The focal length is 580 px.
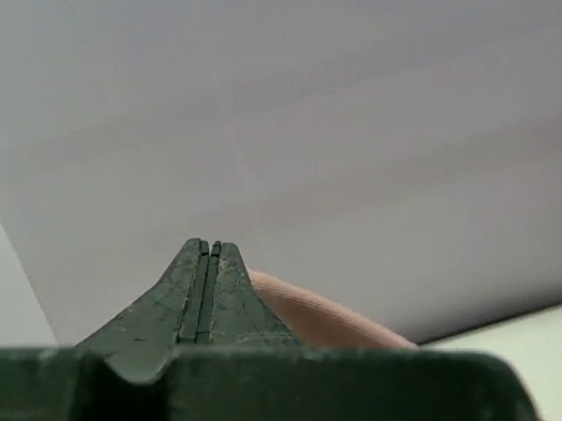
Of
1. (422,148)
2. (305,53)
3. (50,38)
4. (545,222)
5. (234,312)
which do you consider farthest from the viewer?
(545,222)

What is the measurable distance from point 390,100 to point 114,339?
0.879 m

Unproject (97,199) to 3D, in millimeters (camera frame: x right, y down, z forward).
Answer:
(-286, -17, 876)

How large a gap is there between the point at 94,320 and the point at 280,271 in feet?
1.059

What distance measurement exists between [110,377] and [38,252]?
92.2 centimetres

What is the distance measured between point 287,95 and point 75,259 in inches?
16.73

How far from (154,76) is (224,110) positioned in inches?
4.62

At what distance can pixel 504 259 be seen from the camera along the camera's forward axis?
1.065 m

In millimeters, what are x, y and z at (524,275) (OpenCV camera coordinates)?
(441, 117, 1085)

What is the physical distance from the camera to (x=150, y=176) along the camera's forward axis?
883 millimetres

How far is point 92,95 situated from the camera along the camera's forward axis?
0.823 m

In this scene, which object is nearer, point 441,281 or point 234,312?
point 234,312

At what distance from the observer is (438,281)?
1.058 m

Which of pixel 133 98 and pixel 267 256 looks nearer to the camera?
pixel 133 98

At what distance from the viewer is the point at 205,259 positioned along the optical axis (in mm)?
128

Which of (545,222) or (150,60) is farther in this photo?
(545,222)

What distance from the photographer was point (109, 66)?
2.671 feet

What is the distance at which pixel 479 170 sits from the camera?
3.246 feet

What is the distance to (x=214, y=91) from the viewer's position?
860 mm

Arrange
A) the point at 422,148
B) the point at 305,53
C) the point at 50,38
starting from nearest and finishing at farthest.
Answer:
the point at 50,38 < the point at 305,53 < the point at 422,148

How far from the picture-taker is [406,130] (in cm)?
94.1

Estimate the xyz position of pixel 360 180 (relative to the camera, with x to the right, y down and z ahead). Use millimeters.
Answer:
(129, -50, 958)

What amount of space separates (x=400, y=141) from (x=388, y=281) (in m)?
0.255
